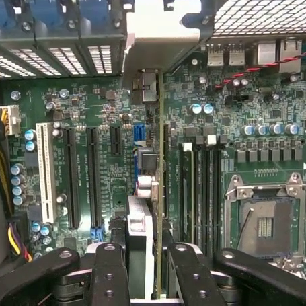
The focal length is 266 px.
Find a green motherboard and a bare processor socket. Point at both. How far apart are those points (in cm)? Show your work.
Green motherboard: pixel (111, 105), depth: about 23.2 cm
Bare processor socket: pixel (262, 219), depth: about 24.5 cm
Offset in the image plane: about 17.4 cm
Depth offset = 24.5 - 23.2 = 1.3 cm
Total distance = sqrt(offset in the image plane^2 + depth offset^2) = sqrt(17.4^2 + 1.3^2) = 17.4 cm
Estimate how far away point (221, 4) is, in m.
0.136
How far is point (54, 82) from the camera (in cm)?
22.9
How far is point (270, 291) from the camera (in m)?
0.085
